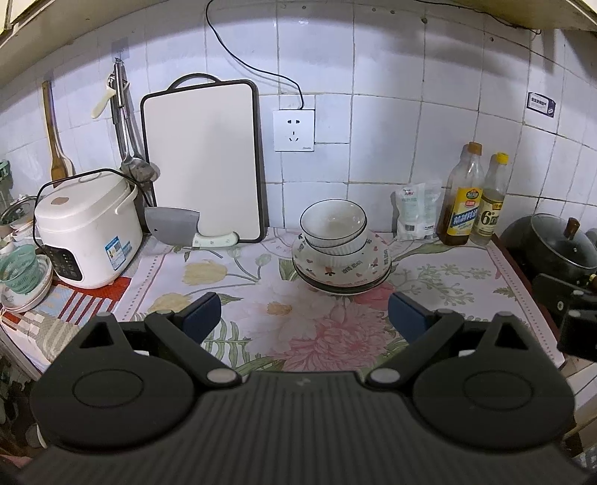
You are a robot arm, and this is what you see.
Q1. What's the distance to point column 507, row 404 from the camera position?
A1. 4.0 cm, roughly.

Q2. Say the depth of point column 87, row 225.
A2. I'd say 42.4 cm.

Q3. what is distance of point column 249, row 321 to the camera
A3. About 45.8 cm from the camera.

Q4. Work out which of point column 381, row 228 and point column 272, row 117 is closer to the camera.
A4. The nearer one is point column 272, row 117.

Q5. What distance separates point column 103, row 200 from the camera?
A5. About 46.0 cm from the camera.

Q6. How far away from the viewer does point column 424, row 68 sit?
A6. Roughly 46.2 cm from the viewpoint.

